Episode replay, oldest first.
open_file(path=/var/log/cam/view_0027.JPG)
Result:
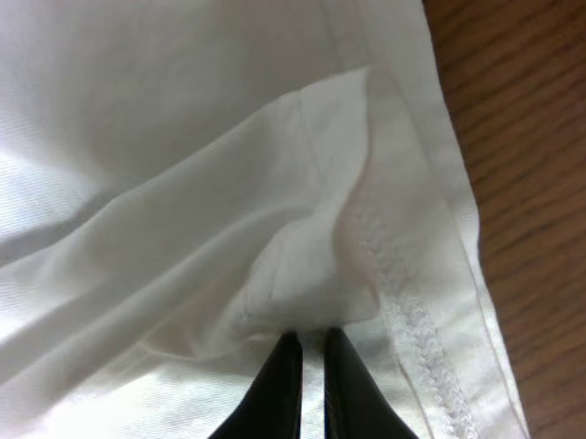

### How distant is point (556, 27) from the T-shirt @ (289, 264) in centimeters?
7.5 centimetres

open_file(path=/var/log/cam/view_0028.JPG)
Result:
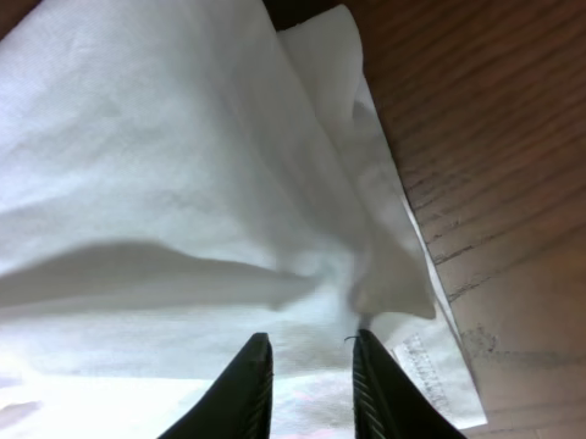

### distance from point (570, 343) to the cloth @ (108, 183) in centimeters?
18.4 centimetres

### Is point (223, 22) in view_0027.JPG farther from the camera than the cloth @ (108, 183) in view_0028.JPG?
No

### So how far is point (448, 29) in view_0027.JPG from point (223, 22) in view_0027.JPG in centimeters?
4.5 centimetres

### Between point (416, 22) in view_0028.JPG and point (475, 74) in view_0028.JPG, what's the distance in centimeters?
2.3 centimetres

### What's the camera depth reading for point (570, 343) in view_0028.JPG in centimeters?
15.1 centimetres

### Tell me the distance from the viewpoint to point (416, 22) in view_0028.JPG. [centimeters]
10.9 centimetres

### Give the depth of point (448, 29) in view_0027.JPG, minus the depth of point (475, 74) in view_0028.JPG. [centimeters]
-3.5 centimetres

